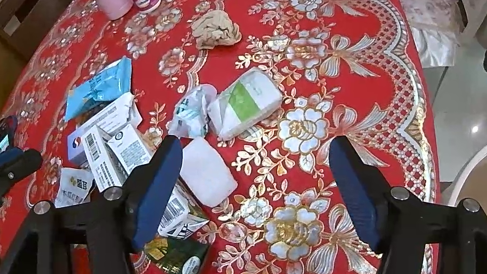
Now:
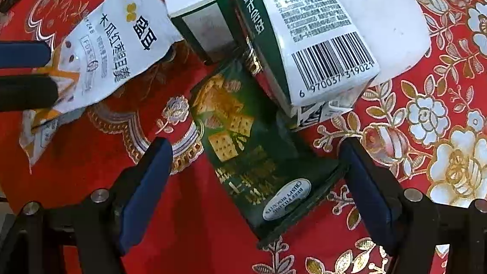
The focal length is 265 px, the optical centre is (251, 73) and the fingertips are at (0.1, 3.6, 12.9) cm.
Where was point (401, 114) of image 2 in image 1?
[238, 214]
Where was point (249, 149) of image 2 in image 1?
[169, 251]
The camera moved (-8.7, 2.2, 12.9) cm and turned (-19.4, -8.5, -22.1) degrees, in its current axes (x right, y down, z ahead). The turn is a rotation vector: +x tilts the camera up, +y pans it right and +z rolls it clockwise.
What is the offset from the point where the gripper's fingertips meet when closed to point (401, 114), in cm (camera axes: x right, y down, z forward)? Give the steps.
In image 1: (238, 214)
Lens distortion: too large to triangulate
Depth by eye ~ 11.8 cm
Right of the camera ~ 7.6 cm
Down from the camera ~ 2.1 cm
From the fingertips = (right, down, depth) - fingertips = (7.6, 2.1, 11.8) - (0.1, 3.6, 12.9) = (7.5, -1.5, -1.1) cm
Between the fingers? no
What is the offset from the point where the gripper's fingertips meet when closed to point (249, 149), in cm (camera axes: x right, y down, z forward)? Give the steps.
In image 1: (169, 251)
Lens distortion: too large to triangulate
Depth by eye ~ 10.6 cm
Right of the camera = (x - centre x) * depth / focal length = (249 - 251) * 10.6 / 265 = -0.1 cm
Down from the camera = (y - centre y) * depth / focal length = (149 - 73) * 10.6 / 265 = 3.0 cm
From the fingertips = (right, down, depth) - fingertips = (-0.1, 3.0, 10.6) - (0.1, 3.6, 12.9) = (-0.2, -0.6, -2.3) cm
Between the fingers? maybe
